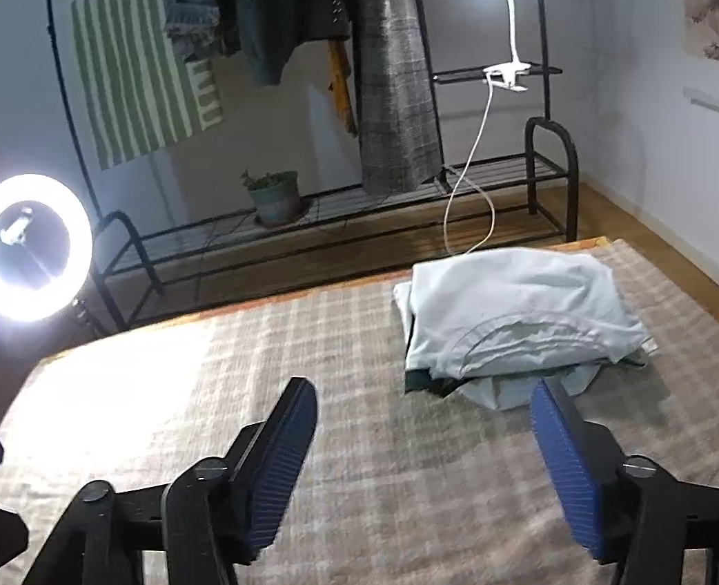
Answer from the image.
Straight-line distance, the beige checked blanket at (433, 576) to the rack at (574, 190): 1.094 m.
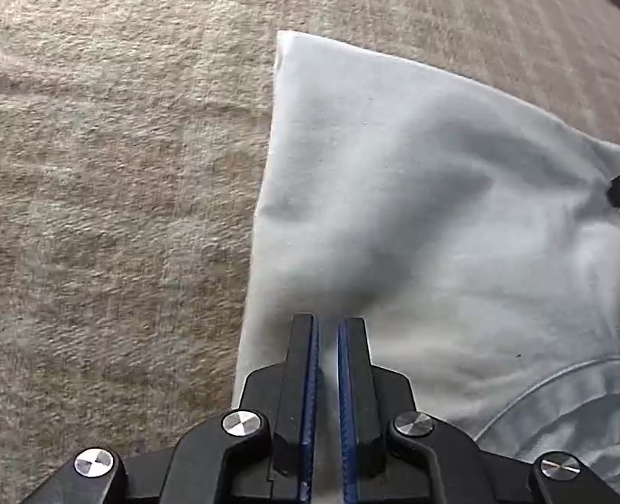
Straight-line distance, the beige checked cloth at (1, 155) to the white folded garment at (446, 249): 0.167 m.
